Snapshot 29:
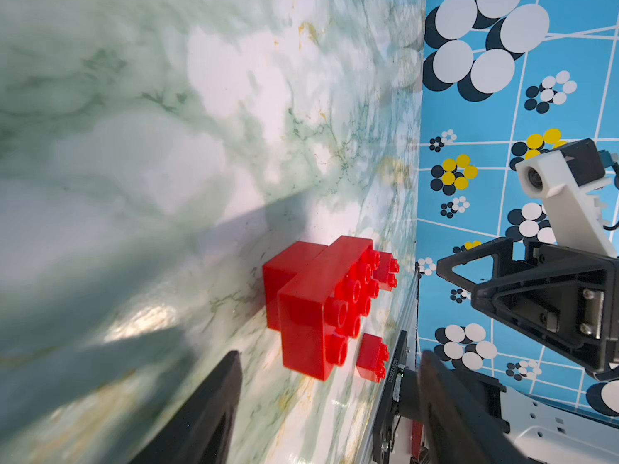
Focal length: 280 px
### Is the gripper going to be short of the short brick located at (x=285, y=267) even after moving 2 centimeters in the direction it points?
yes

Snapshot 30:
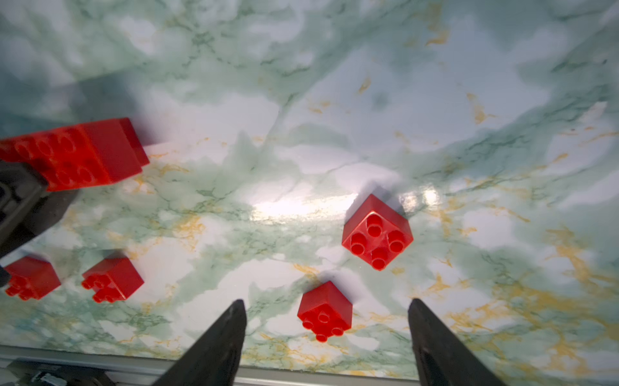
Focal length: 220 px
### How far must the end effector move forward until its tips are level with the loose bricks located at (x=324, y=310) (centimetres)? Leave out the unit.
4.4

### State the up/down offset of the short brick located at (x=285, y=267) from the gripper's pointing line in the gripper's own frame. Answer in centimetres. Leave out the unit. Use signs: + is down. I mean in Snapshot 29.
-0.8

